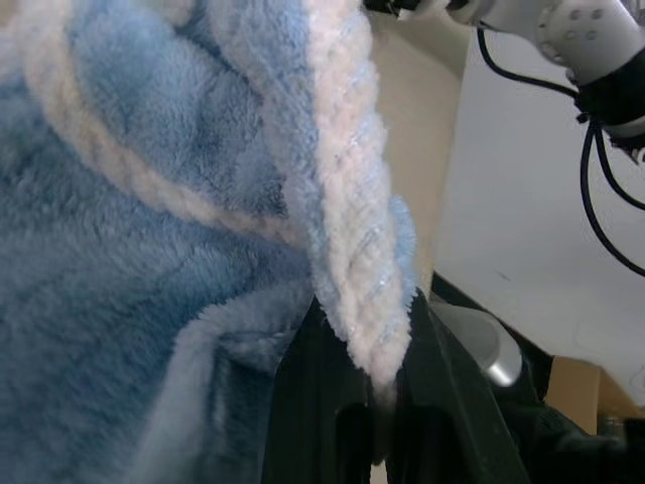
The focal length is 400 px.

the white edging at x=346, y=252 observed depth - 0.064 m
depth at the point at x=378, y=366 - 0.064 m
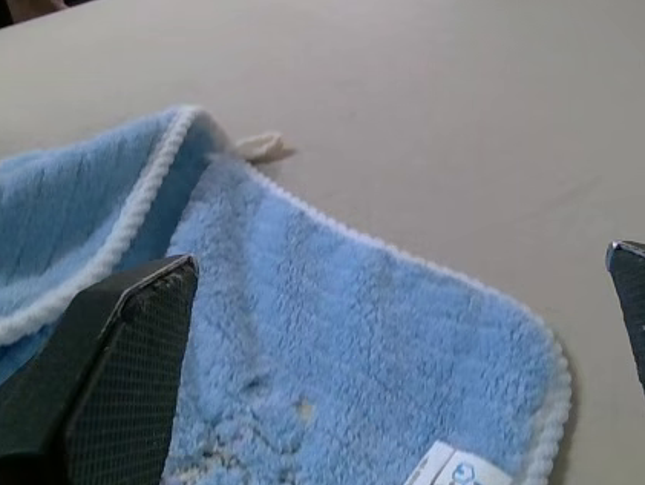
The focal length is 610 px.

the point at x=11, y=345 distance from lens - 0.206 m
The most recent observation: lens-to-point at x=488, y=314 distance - 0.199 m
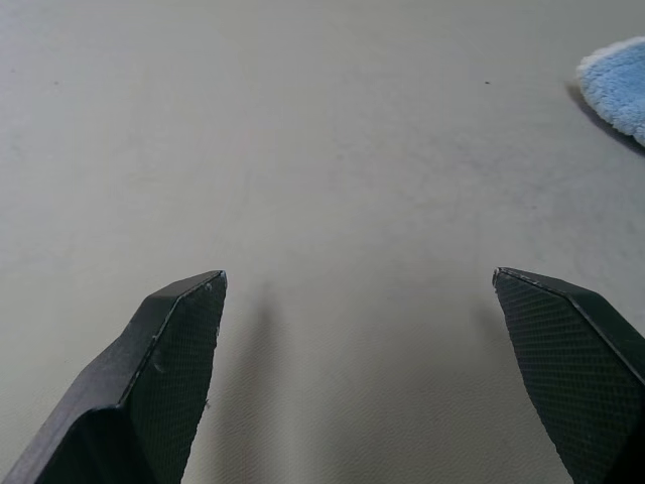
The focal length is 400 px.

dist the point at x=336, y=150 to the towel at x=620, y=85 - 0.153 m
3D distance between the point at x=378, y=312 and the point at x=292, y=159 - 0.084 m
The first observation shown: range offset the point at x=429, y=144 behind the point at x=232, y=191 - 0.185 m
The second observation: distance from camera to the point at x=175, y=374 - 0.093 m
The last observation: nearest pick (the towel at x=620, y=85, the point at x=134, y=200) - The point at x=134, y=200
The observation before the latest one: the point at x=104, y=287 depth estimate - 0.080 m
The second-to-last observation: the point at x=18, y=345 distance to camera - 0.207 m
